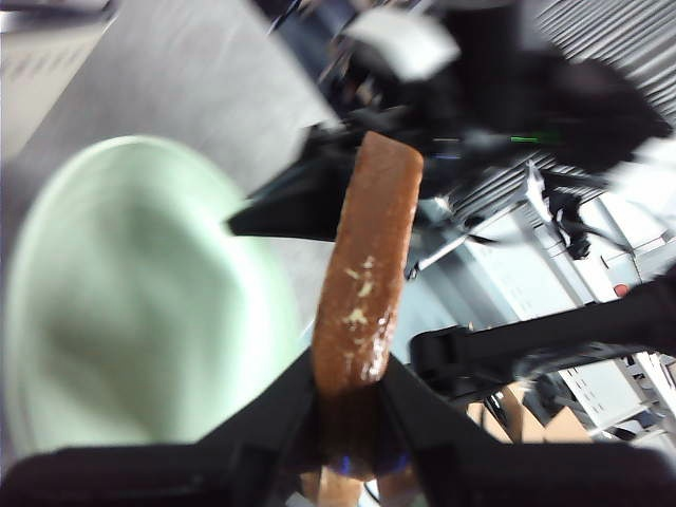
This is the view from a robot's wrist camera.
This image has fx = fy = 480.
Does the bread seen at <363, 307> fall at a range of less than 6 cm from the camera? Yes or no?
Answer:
no
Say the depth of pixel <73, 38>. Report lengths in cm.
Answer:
27.5 cm
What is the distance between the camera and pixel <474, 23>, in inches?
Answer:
9.3 in
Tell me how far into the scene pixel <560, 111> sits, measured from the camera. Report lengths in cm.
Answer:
27.7 cm
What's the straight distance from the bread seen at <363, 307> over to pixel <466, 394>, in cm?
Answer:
43.2 cm
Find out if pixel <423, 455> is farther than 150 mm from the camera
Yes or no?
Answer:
no
